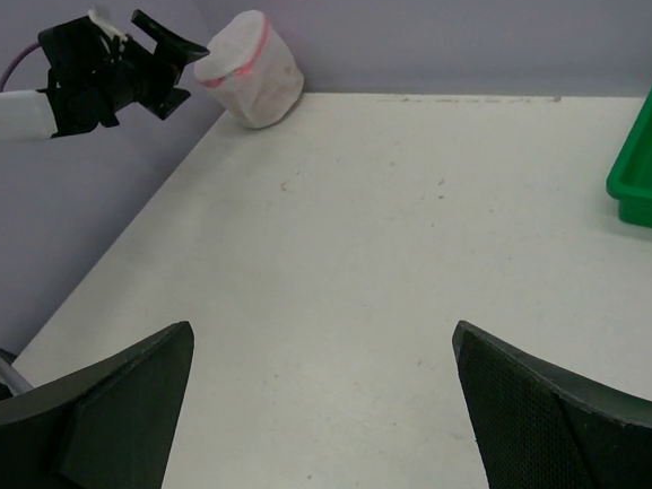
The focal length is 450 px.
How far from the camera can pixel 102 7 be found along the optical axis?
0.72 meters

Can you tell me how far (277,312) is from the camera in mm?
579

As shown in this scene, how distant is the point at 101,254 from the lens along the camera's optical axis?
34.09 inches

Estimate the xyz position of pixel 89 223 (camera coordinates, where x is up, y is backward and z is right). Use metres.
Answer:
(0.041, -0.840, -0.449)

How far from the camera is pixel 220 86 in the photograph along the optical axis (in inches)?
30.85

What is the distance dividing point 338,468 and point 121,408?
0.39m

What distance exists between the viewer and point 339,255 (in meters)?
0.60

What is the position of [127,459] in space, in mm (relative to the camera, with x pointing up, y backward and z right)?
(-48, -96, -44)

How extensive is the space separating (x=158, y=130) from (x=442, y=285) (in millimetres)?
686

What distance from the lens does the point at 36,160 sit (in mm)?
750

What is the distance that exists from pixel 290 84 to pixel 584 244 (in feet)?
1.91

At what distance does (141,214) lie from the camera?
858mm

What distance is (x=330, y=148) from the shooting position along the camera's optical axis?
74.9 cm

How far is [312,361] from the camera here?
51.3cm

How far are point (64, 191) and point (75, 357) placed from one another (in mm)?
304

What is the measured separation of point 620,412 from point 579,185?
1.719 ft

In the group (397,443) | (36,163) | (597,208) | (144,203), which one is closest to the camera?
(397,443)

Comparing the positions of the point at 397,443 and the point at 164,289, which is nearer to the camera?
the point at 397,443

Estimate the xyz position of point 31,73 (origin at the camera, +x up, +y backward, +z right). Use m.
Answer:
(0.277, -0.722, -0.479)

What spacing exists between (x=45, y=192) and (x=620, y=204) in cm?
85.4

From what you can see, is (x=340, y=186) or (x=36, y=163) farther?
(x=36, y=163)

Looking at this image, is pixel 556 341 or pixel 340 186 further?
pixel 340 186

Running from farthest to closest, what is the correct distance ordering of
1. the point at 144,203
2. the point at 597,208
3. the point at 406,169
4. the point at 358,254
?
the point at 144,203 > the point at 406,169 > the point at 358,254 > the point at 597,208
